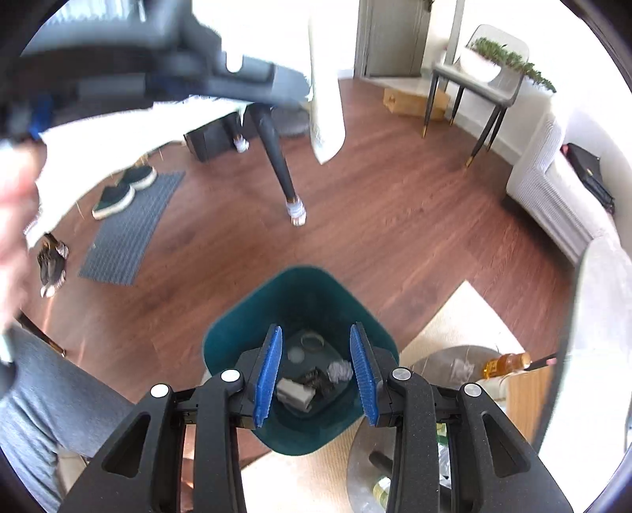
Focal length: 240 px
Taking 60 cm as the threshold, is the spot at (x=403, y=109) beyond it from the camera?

yep

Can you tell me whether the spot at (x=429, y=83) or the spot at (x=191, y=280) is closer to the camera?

the spot at (x=191, y=280)

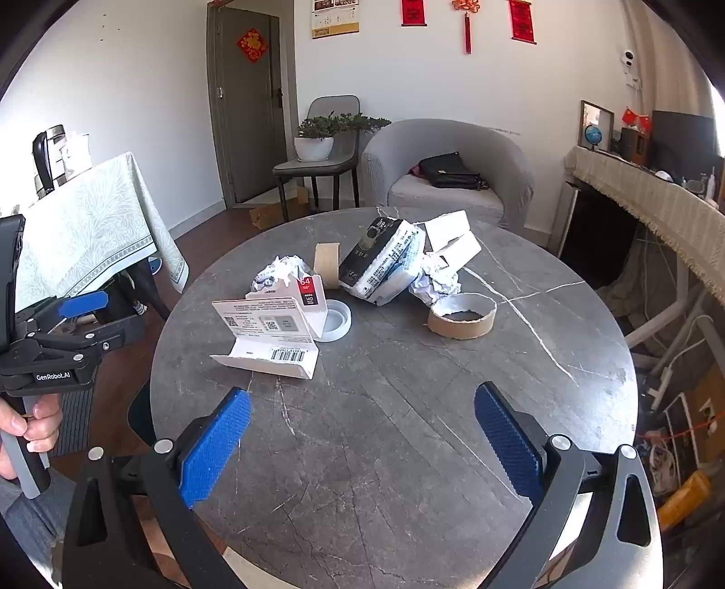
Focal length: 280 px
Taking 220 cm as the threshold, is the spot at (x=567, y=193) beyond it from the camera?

nope

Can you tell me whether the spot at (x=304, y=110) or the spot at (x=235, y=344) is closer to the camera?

the spot at (x=235, y=344)

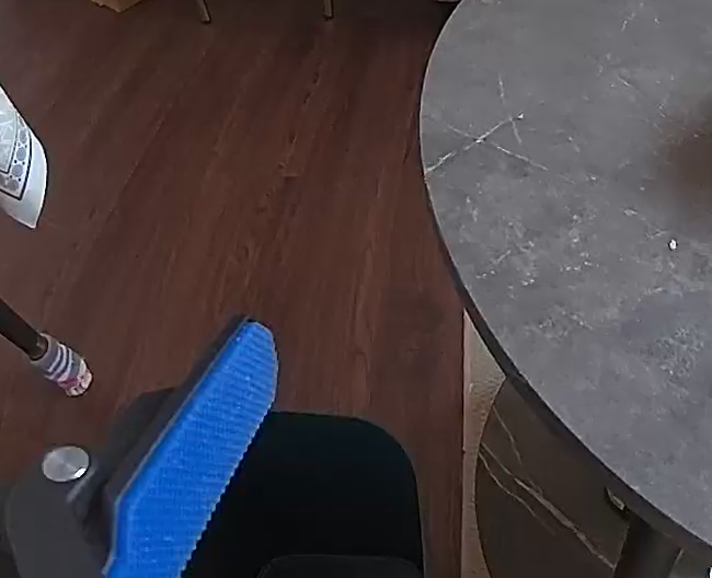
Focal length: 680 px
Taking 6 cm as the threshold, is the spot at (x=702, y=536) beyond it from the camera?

yep

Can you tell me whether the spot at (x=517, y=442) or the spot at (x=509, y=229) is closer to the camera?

the spot at (x=509, y=229)

